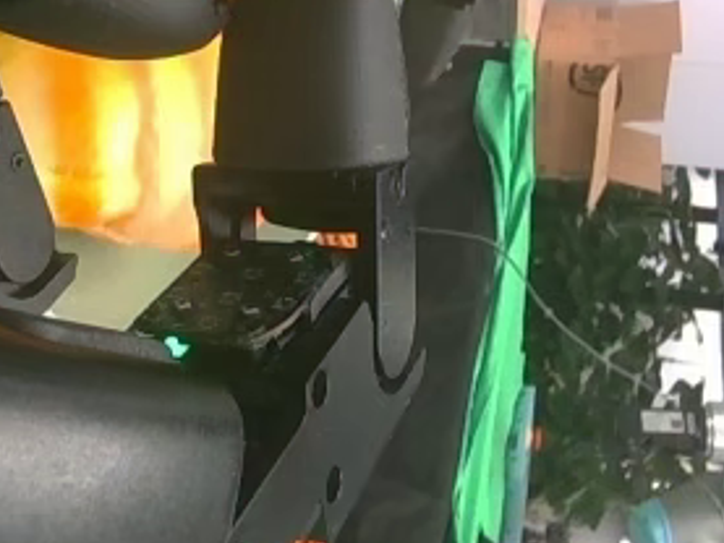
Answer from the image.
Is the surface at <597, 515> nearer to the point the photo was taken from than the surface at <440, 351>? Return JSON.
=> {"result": false}
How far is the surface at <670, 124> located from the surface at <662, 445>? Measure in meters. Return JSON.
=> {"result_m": 1.5}
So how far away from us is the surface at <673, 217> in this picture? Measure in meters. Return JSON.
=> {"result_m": 4.5}
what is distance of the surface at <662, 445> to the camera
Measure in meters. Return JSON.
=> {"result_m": 1.3}
